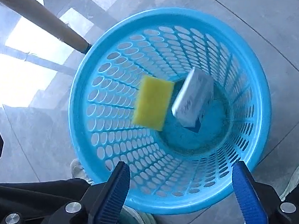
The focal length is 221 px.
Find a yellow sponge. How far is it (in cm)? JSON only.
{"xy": [153, 104], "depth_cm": 38.4}
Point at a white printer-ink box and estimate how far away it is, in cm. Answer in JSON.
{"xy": [193, 100], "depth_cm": 35.3}
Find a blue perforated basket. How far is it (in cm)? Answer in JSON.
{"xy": [96, 65], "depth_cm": 30.0}
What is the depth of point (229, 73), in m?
0.34
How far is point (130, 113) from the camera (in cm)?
42.2
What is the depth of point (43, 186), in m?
0.36
